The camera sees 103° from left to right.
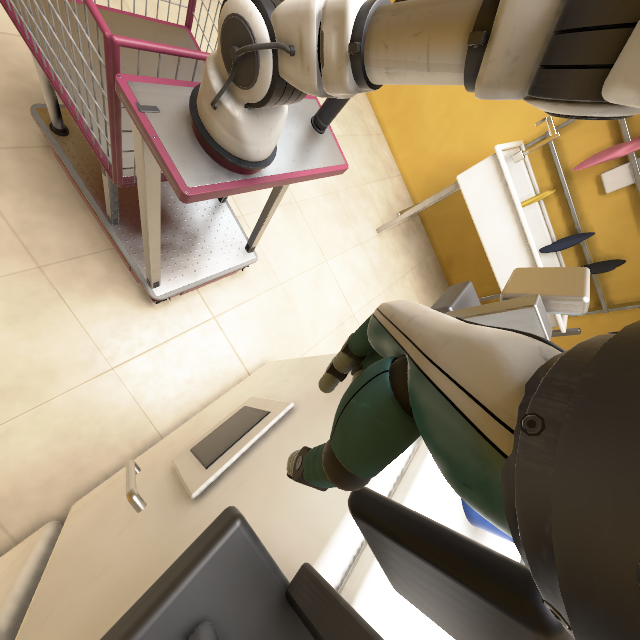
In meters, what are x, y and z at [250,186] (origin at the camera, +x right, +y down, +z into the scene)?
(-0.152, -0.291, 0.550)

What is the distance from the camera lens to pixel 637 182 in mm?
1703

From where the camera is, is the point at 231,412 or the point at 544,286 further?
the point at 231,412

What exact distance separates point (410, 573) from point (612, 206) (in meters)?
2.901

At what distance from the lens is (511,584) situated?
4.30 inches

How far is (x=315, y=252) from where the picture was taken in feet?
5.832

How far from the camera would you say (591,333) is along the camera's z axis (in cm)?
229.2

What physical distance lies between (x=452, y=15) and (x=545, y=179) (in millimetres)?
2610

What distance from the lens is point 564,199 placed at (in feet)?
6.609

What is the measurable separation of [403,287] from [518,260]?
882 millimetres

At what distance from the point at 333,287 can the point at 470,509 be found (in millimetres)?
1534

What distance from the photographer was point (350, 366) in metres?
0.181

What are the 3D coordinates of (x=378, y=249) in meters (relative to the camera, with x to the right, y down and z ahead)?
(0.518, -0.624, 2.233)

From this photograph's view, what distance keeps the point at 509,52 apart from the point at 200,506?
780mm

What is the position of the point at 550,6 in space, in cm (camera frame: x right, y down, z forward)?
(18.1, -24.6, 19.8)

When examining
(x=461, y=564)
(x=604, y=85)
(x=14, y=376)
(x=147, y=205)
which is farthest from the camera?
(x=14, y=376)

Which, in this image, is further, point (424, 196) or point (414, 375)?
point (424, 196)

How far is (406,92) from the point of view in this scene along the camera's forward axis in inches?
92.80

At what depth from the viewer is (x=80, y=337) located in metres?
0.971

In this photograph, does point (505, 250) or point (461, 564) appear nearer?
point (461, 564)

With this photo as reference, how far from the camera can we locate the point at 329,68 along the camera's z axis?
32.0cm

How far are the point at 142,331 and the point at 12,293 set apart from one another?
0.400 m

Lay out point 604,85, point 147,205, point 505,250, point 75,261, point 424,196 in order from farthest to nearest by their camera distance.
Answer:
point 424,196
point 505,250
point 75,261
point 147,205
point 604,85
